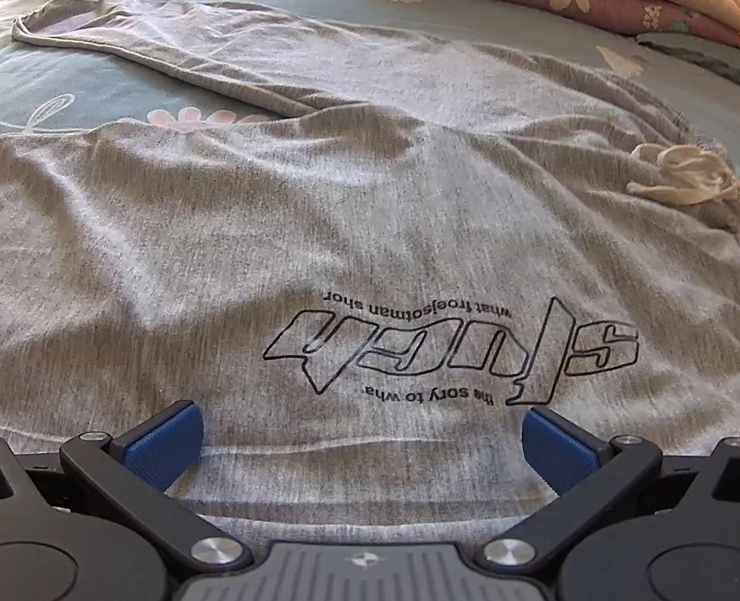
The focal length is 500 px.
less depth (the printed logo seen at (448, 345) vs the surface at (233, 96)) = printed logo seen at (448, 345)
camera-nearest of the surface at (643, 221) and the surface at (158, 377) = surface at (158, 377)
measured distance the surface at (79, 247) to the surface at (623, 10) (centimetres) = 102
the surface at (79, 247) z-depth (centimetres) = 19
